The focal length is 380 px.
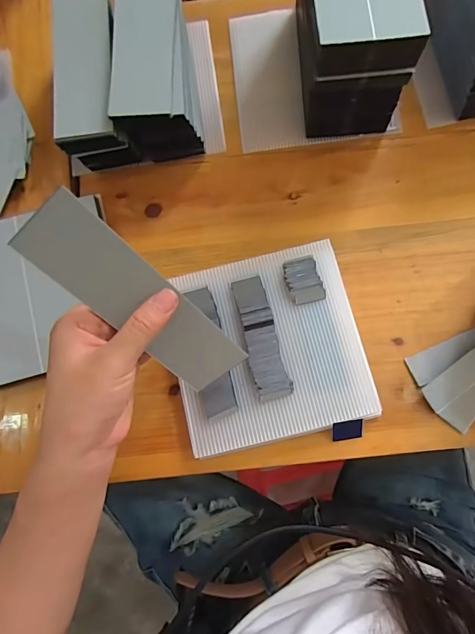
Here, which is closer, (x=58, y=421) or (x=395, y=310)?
(x=58, y=421)

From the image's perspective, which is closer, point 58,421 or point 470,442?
point 58,421

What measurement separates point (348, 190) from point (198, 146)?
0.15 m

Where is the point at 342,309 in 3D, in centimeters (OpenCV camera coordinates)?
(9.3, -0.6, 33.6)

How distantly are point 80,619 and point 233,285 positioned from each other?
1178 millimetres

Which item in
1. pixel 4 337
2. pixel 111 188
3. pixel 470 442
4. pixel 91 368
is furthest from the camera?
pixel 111 188

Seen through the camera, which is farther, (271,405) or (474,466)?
(474,466)

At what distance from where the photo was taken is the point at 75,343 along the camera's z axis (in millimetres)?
249

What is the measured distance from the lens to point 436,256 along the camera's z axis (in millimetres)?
354

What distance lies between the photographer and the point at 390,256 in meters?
0.36

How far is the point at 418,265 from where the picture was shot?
35.3 cm

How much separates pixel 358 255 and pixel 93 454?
0.901 feet

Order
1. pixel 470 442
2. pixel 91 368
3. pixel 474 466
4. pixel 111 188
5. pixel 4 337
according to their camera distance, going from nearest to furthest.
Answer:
1. pixel 91 368
2. pixel 470 442
3. pixel 4 337
4. pixel 111 188
5. pixel 474 466

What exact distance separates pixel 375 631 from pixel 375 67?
39.6 centimetres

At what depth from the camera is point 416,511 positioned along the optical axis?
19.49 inches

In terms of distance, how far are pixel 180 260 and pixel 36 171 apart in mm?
173

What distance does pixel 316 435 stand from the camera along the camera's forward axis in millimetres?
319

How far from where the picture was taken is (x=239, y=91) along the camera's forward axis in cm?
41.0

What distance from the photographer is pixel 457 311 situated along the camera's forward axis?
33.4 cm

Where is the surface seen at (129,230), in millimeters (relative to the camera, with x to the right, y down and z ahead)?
(-102, -82, 381)

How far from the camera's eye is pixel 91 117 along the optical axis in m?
0.35

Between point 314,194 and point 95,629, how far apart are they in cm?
127.6

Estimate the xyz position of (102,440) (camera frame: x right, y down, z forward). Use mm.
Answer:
(-85, 79, 247)
